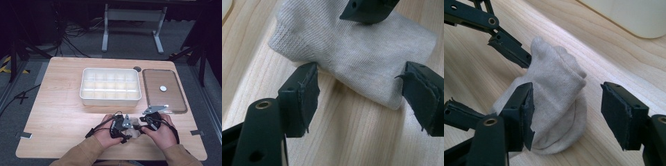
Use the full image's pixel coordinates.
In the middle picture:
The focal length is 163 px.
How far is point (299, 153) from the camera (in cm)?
10.7
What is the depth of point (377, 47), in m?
0.091
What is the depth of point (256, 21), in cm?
14.3
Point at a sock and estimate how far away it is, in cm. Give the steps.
Position in the image: (356, 50)
Edge pixels: (283, 5), (404, 64)
Size in the image = √((404 − 283)² + (64 − 5)²) = 135 px
Physical size ≈ 6.9 cm
Distance from the camera = focal length × physical size / size in the image = 163 × 6.9 / 135 = 8.3 cm
